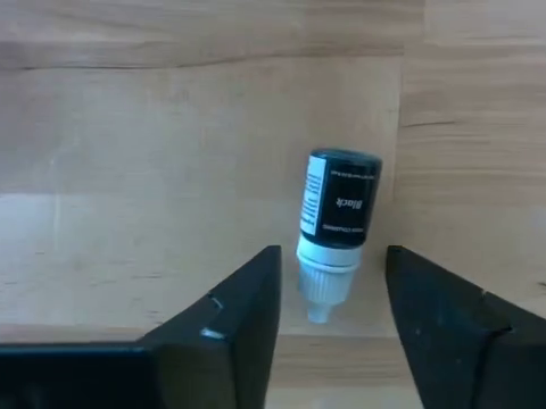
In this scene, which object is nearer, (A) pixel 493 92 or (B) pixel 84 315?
(A) pixel 493 92

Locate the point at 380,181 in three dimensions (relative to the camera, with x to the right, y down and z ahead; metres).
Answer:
(0.032, -0.007, 0.107)

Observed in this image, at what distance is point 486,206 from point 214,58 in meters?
0.089

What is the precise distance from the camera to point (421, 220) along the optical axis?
10.8 cm

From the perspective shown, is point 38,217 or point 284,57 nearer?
point 284,57

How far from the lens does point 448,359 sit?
6.9 cm

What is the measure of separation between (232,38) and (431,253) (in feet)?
0.281

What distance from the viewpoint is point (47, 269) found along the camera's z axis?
0.416ft

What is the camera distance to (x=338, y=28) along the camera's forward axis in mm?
99

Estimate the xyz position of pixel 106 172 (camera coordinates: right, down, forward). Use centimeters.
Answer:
(-5.0, -1.0, 11.7)

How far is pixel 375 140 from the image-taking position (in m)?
0.104

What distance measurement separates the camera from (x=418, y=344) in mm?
83

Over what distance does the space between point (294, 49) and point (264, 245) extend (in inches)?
2.28

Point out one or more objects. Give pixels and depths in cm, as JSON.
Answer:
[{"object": "small food coloring bottle", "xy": [340, 205], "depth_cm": 9.3}, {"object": "white cap", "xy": [323, 278], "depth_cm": 10.0}]

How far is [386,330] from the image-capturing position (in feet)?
0.382

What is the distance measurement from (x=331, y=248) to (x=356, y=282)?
0.083 feet

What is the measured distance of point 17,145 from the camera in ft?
0.389
